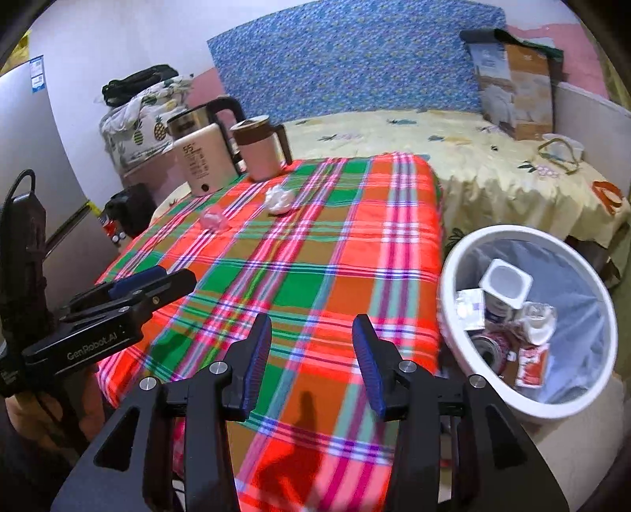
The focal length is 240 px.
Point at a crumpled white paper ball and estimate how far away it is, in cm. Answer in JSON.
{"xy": [279, 199], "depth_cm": 35.5}
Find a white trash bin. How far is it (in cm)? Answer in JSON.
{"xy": [448, 299], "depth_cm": 18.7}
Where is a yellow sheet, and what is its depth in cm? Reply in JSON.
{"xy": [493, 158], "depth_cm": 55.1}
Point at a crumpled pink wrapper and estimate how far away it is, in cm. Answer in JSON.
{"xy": [214, 219], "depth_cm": 36.3}
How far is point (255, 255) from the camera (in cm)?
30.4
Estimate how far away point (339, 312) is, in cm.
21.3
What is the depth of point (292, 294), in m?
0.242
